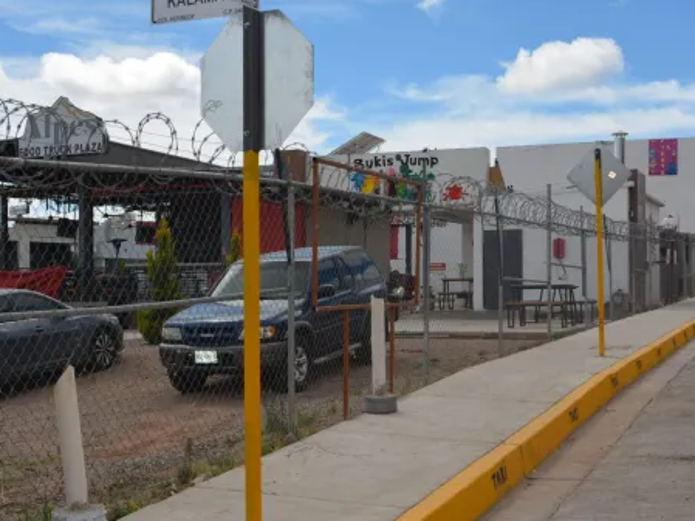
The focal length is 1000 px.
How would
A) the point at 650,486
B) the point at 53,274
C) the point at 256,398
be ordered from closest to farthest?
the point at 256,398, the point at 650,486, the point at 53,274

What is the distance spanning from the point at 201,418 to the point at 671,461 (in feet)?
14.0

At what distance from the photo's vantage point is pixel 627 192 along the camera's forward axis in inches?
1173

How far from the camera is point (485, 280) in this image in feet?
99.8

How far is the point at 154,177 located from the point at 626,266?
2341 cm

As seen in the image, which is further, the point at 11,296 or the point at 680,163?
the point at 680,163

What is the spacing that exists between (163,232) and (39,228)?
138 inches

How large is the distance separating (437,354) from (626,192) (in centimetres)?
1622

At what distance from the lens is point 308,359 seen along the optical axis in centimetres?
1133

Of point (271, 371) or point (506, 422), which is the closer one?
point (506, 422)

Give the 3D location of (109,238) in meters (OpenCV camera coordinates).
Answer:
(-2.11, -0.19, 9.04)

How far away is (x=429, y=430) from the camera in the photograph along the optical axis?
831cm

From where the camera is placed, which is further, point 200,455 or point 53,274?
point 53,274

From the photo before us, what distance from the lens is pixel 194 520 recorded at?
5.66m

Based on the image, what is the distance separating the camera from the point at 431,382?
37.9 feet

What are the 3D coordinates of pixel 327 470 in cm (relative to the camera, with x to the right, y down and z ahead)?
(-14, 145, 687)

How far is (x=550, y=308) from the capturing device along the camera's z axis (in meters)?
17.0

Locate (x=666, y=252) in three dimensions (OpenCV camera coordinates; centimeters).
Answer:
(1020, -25, 3175)

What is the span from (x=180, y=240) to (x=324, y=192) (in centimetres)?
874

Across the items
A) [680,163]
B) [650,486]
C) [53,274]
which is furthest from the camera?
[680,163]

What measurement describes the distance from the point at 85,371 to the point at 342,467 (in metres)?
2.70

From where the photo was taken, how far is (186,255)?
19540 mm

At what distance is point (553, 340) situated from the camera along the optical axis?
55.8ft
